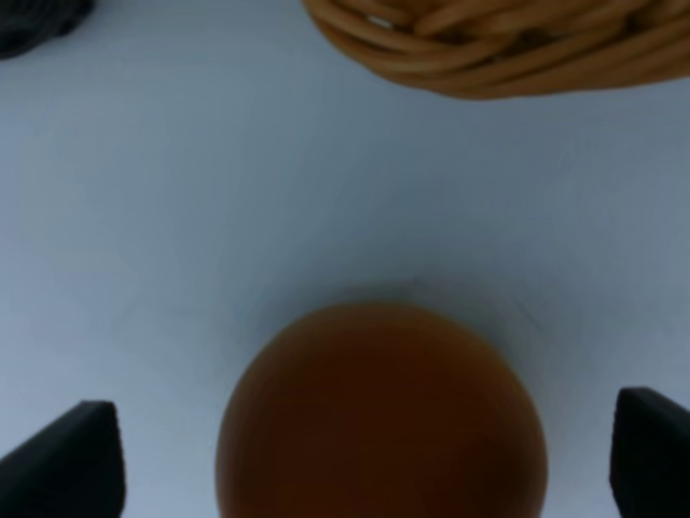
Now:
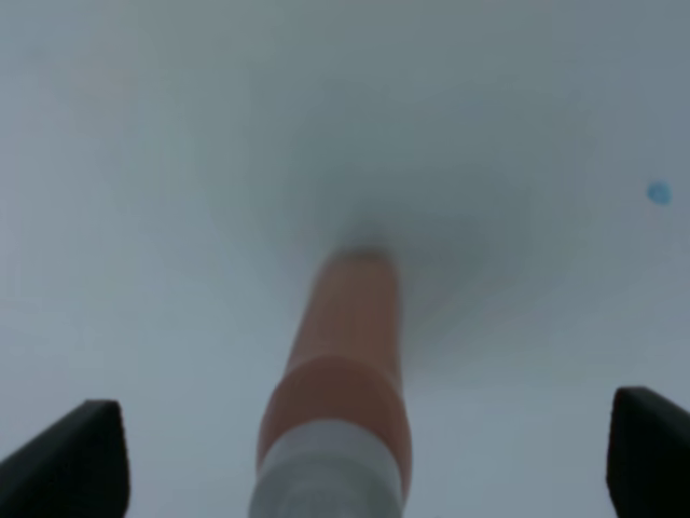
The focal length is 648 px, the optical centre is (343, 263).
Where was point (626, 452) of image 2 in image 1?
on the gripper
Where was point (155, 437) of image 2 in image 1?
out of view
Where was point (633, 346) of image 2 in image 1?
out of view
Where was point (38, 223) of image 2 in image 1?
out of view
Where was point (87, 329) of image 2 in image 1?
out of view
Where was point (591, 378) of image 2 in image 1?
out of view
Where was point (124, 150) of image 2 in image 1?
out of view
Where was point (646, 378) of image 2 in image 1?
out of view
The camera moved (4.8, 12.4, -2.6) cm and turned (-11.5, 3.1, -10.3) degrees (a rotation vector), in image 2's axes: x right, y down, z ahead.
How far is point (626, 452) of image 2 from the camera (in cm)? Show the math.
Match in image 1: it moves with the camera, so can't triangulate
Estimated depth ≈ 11.1 cm
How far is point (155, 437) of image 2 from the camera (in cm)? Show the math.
Match in image 1: out of view, so can't triangulate
Estimated depth ≈ 23.5 cm
